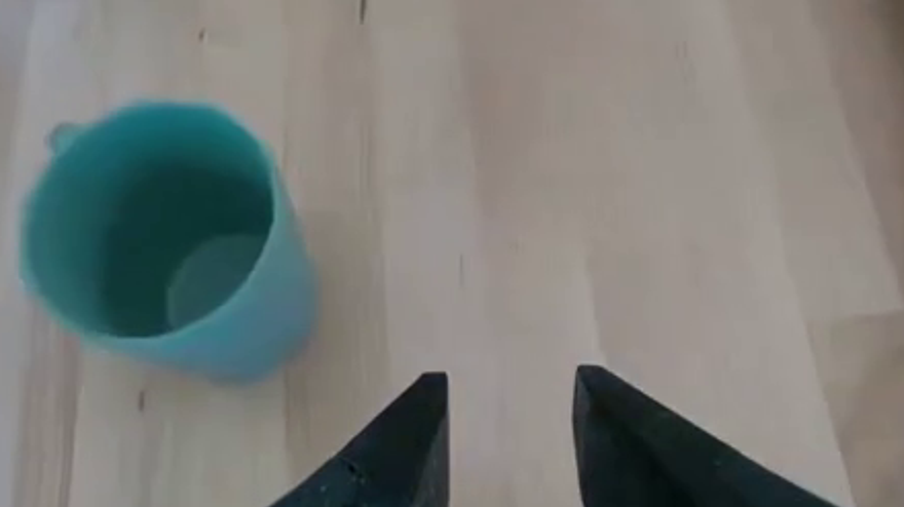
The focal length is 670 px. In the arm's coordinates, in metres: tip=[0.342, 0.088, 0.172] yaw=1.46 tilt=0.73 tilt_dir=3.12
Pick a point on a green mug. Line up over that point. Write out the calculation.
Green mug: pixel (165, 257)
Where the gripper would land: (503, 499)
Gap right in the picture: about -0.147 m
Gap up in the picture: about 0.099 m
Picture right, in the arm's axes = (cos(yaw), sin(yaw)) = (cos(1.46), sin(1.46)) = (0.111, 0.994)
Picture up, in the arm's axes = (-sin(yaw), cos(yaw)) = (-0.994, 0.111)
Move = gap right * picture right + gap up * picture up = -0.147 * (0.111, 0.994) + 0.099 * (-0.994, 0.111) = (-0.115, -0.135) m
Target = tip + move = (0.342, 0.088) + (-0.115, -0.135) = (0.227, -0.047) m
Length of the move = sqrt((-0.115)^2 + (-0.135)^2) = 0.177 m
Lined up before moving (within 0.02 m)? 0.177 >= 0.02, so no
